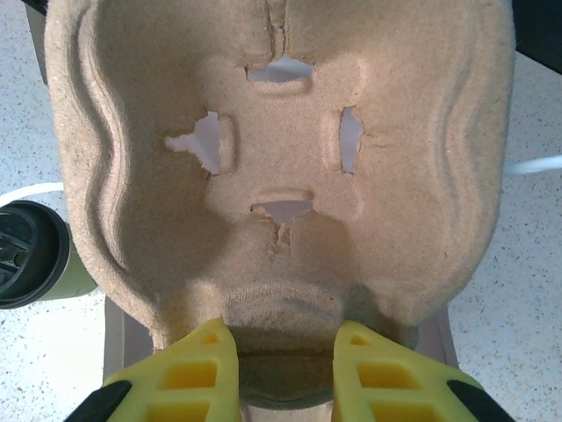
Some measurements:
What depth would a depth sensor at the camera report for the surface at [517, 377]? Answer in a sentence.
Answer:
The surface at [517, 377] has a depth from the camera of 13.5in.
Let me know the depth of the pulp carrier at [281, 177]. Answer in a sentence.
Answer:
Relative to the camera, the pulp carrier at [281, 177] sits at a depth of 4.7in.
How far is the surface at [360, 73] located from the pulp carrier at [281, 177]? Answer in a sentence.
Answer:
The segment joining the surface at [360, 73] and the pulp carrier at [281, 177] has a length of 1.6in.
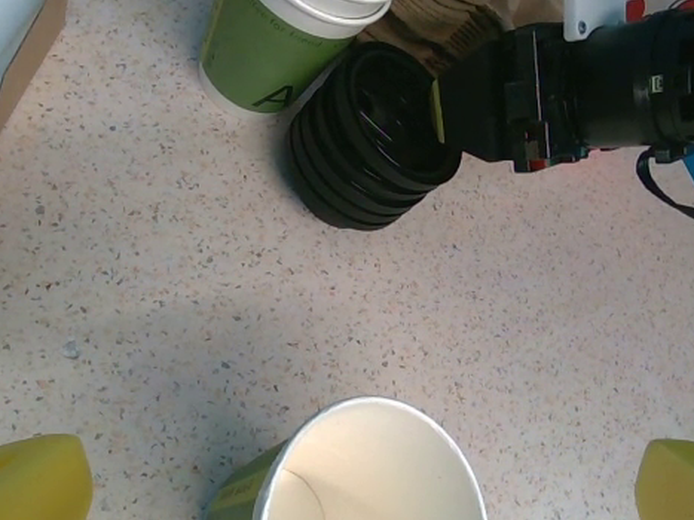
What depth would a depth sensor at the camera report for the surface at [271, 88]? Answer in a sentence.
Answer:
The surface at [271, 88] has a depth from the camera of 12.9in.
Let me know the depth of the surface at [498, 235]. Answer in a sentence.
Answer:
Relative to the camera, the surface at [498, 235] sits at a depth of 17.3in.
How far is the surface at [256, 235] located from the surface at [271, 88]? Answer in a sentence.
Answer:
The segment joining the surface at [256, 235] and the surface at [271, 88] has a length of 3.3in.
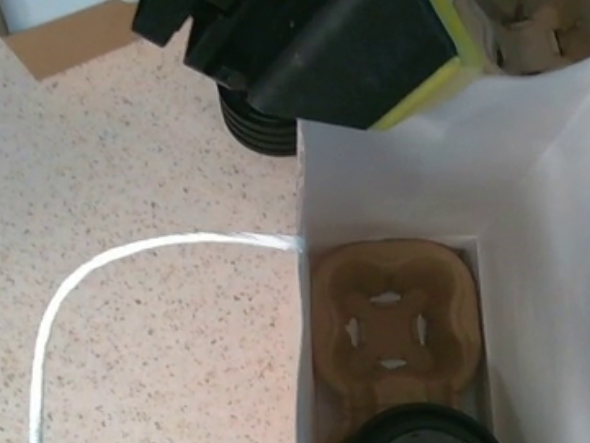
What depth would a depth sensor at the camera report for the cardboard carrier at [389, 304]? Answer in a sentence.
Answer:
The cardboard carrier at [389, 304] has a depth from the camera of 17.3in.
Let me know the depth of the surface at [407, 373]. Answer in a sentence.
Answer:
Relative to the camera, the surface at [407, 373] sits at a depth of 16.1in.
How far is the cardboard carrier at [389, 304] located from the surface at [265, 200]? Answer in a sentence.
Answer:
The segment joining the cardboard carrier at [389, 304] and the surface at [265, 200] has a length of 4.8in.
